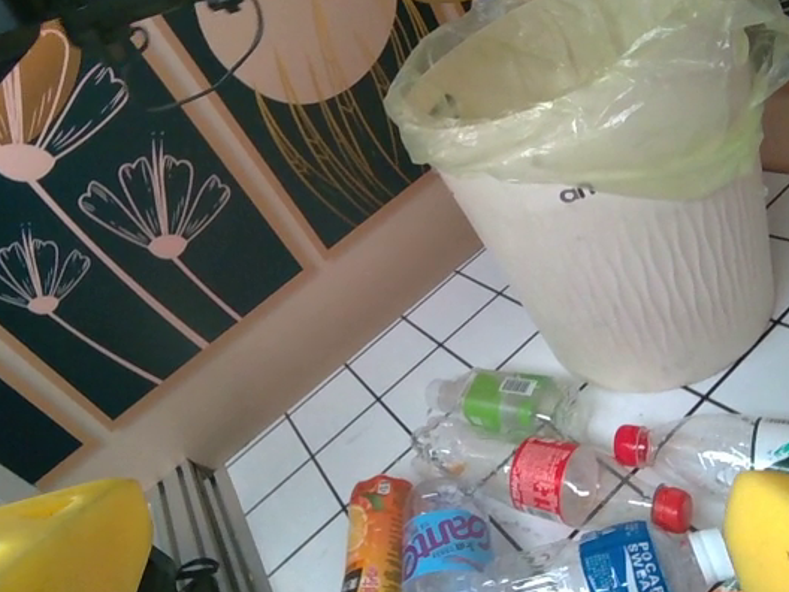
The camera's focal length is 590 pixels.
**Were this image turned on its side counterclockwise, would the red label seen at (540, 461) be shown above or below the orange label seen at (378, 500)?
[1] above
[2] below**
1

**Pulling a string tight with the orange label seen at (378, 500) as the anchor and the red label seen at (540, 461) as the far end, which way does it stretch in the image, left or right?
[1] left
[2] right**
2

